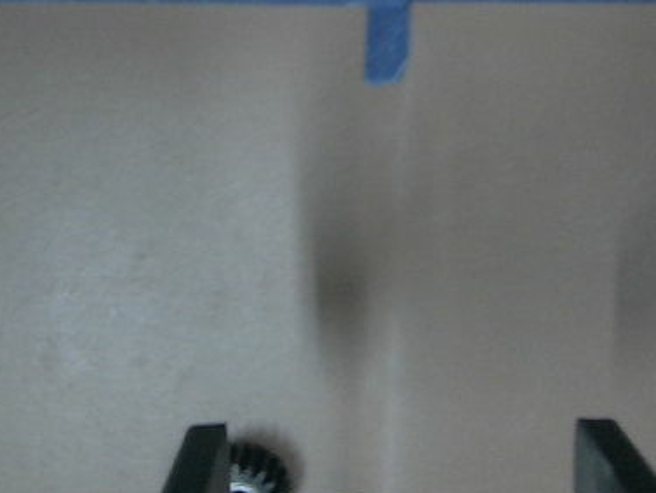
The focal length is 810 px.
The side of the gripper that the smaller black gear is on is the left.
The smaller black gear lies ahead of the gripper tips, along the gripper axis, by three centimetres.
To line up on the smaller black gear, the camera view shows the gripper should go down.
